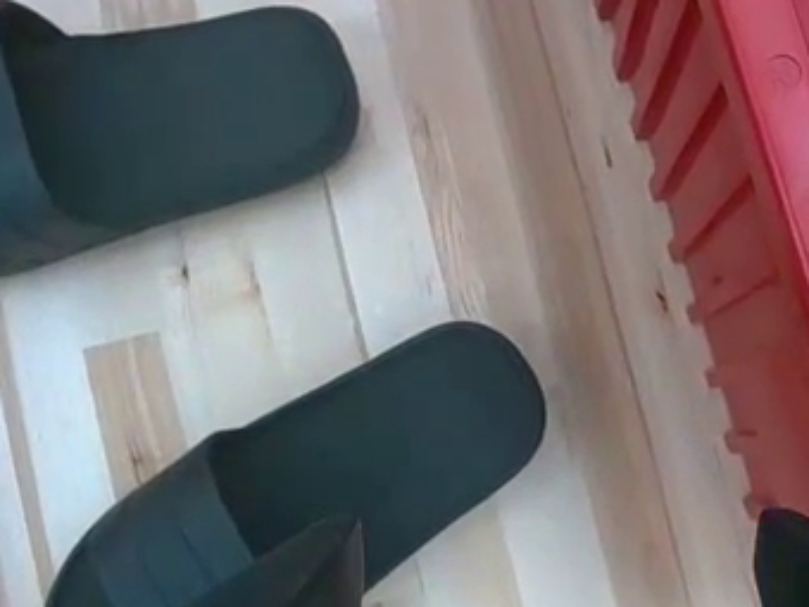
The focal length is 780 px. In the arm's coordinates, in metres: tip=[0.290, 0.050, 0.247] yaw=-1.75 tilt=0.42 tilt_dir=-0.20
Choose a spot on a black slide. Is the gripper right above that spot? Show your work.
Black slide: pixel (17, 141)
Spot straight below the gripper: (509, 478)
Gap right in the picture ≈ -0.202 m
Gap up in the picture ≈ 0.137 m
Picture right, in the arm's axes = (cos(yaw), sin(yaw)) = (cos(-1.75), sin(-1.75)) = (-0.178, -0.984)
Picture up, in the arm's axes = (-sin(yaw), cos(yaw)) = (0.984, -0.178)
Move = gap right × picture right + gap up × picture up = -0.202 × (-0.178, -0.984) + 0.137 × (0.984, -0.178) = (0.171, 0.174) m
New position = tip + move = (0.290, 0.050) + (0.171, 0.174) = (0.461, 0.224) m
Length of the move = √(0.171² + 0.174²) = 0.244 m
Lined up (within 0.02 m)? 0.244 ≥ 0.02, so no
